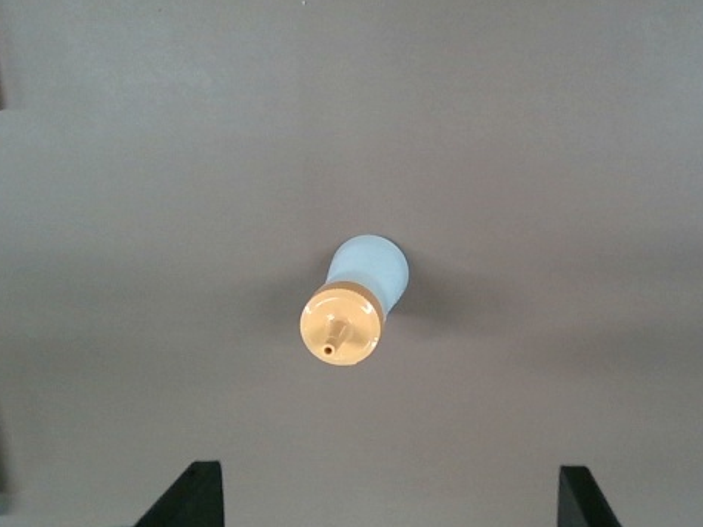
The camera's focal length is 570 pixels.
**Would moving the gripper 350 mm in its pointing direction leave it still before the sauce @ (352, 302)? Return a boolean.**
False

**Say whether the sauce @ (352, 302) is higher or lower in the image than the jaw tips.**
Higher

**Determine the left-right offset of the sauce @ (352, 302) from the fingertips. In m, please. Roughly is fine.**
left 0.04

